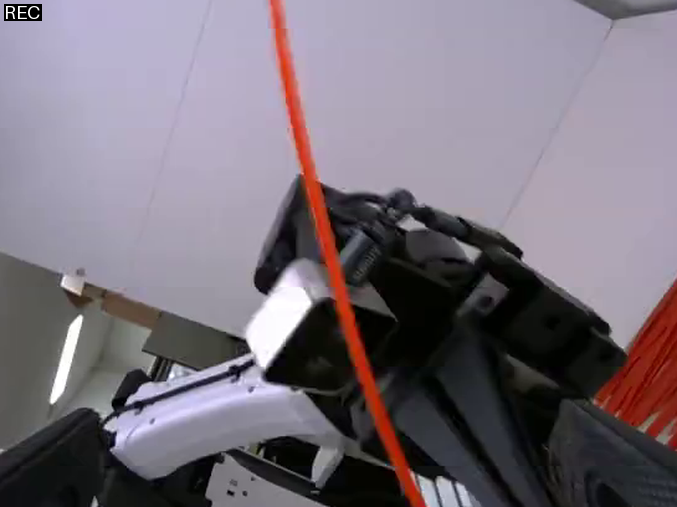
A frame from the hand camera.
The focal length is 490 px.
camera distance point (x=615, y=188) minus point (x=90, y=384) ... -3609 mm
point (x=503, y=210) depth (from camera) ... 873 mm
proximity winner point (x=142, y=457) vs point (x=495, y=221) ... Point (x=142, y=457)
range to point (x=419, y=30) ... 765 mm
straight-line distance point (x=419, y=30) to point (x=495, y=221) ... 351 mm
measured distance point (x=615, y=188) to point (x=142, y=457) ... 626 mm
